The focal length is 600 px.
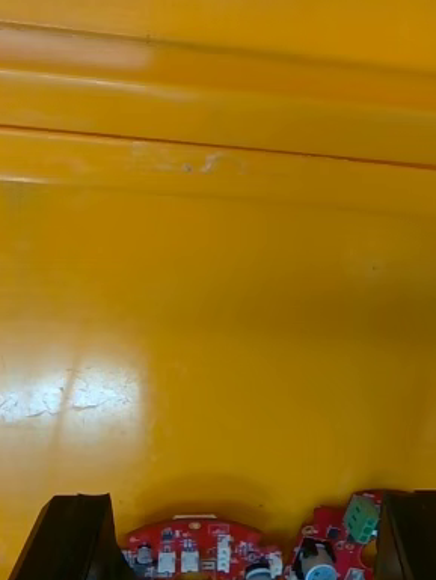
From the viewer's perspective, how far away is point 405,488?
0.306m

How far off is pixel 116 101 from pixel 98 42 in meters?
0.058

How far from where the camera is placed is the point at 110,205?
0.230 metres

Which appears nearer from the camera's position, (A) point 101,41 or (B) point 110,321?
(A) point 101,41

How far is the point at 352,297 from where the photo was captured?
252 mm

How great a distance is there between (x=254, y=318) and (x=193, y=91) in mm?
125

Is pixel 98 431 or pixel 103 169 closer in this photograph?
pixel 103 169

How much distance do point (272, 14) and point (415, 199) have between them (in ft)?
0.287

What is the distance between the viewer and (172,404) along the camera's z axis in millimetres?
275

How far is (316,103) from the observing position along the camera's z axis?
0.500 feet

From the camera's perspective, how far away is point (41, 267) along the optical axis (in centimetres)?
24.1

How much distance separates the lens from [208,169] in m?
0.160

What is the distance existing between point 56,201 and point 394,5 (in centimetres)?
14.4

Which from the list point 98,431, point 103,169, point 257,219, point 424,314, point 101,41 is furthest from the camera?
point 98,431

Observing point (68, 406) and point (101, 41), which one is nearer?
point (101, 41)

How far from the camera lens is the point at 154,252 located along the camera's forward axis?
0.239m

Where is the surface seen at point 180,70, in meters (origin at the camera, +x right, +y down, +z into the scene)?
(-0.011, -0.065, 0.171)

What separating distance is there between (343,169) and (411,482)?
8.04 inches

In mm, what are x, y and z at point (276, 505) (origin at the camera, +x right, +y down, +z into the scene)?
(30, 107, 307)

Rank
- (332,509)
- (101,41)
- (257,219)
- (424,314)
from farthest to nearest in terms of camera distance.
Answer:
(332,509) → (424,314) → (257,219) → (101,41)

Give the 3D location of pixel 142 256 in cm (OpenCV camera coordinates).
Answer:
(-3.0, -1.4, 24.0)

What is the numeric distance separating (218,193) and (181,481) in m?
0.180

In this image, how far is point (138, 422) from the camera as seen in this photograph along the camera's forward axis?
27.9 cm
